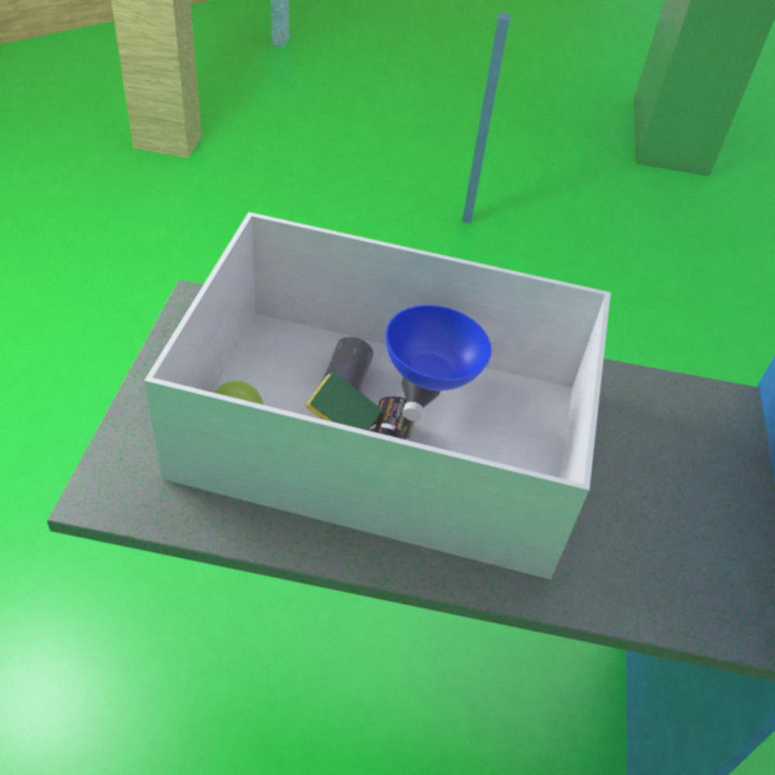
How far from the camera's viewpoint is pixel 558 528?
46.00 inches

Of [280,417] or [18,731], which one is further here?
[18,731]

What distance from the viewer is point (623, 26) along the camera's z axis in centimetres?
454.7

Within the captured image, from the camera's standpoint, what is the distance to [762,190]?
3.585 m

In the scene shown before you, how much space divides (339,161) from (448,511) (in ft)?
8.285

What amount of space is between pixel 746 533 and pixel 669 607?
0.664 feet

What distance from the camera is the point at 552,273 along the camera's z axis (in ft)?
10.168

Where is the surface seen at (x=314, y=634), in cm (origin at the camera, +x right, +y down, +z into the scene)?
(-17.6, 59.3, 208.4)

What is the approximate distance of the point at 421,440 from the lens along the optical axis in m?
1.411

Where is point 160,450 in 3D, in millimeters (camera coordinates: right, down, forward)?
(-331, 92, 1267)

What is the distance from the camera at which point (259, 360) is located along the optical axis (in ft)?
4.928

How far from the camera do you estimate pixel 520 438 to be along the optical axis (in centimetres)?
143.2

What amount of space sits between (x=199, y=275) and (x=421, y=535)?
74.96 inches

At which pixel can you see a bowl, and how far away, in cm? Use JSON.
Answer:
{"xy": [437, 346], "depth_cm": 138.4}

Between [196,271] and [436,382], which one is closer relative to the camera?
[436,382]

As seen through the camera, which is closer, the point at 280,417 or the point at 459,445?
the point at 280,417

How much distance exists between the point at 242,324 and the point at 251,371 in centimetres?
9.2

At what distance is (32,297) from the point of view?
9.164 feet
